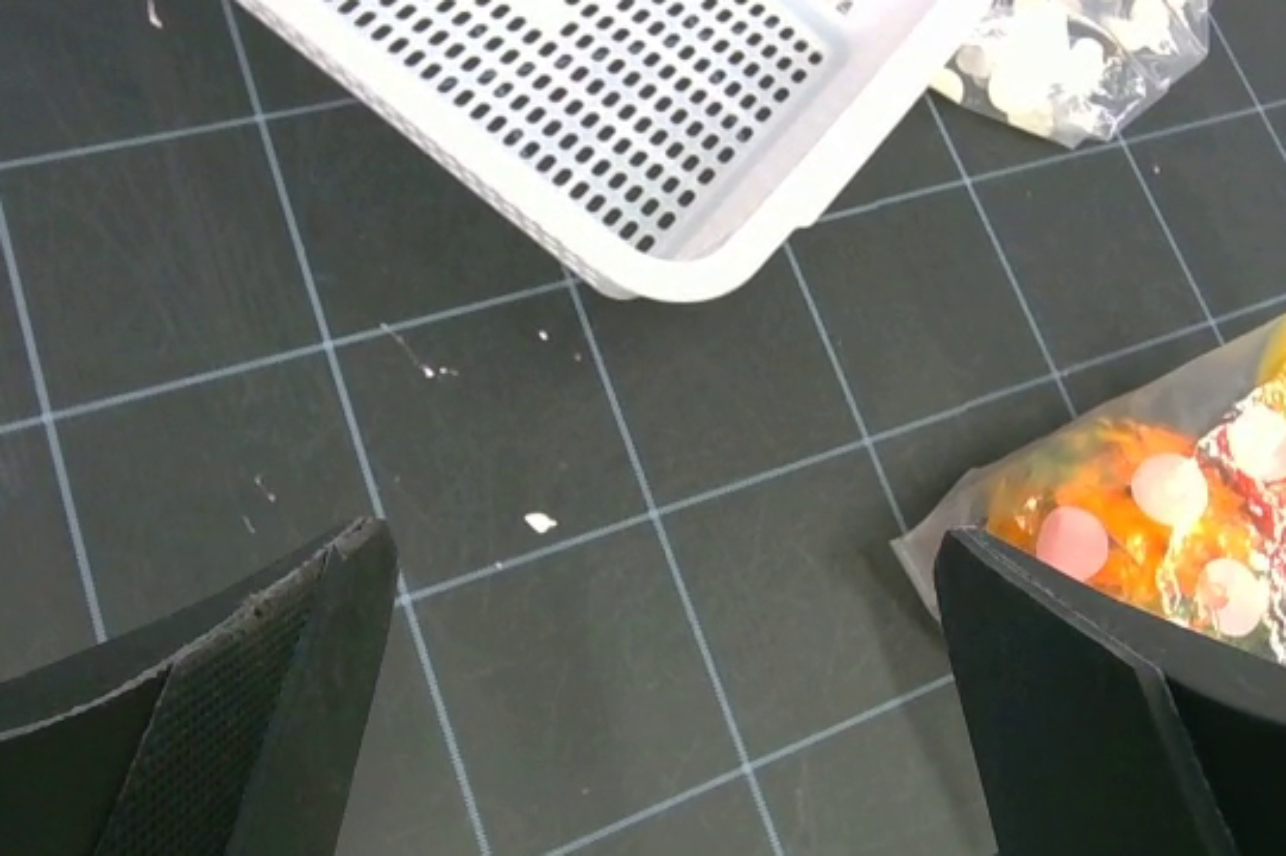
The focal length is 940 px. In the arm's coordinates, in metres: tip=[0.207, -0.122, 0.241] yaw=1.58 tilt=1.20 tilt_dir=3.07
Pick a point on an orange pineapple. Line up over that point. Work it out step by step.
Orange pineapple: pixel (1113, 514)
Spot straight below the gripper: (546, 660)
Offset right in the image: about 0.187 m
Offset up in the image: about 0.045 m
Image right, in the arm's axes = (cos(yaw), sin(yaw)) = (cos(1.58), sin(1.58)) = (-0.009, 1.000)
Image up, in the arm's axes = (-sin(yaw), cos(yaw)) = (-1.000, -0.009)
Move = offset right * image right + offset up * image up = 0.187 * (-0.009, 1.000) + 0.045 * (-1.000, -0.009) = (-0.047, 0.187) m
New position = tip + move = (0.207, -0.122) + (-0.047, 0.187) = (0.160, 0.065) m
Length of the move = sqrt((-0.047)^2 + 0.187^2) = 0.193 m
Already lined up (within 0.02 m)? 0.193 >= 0.02, so no
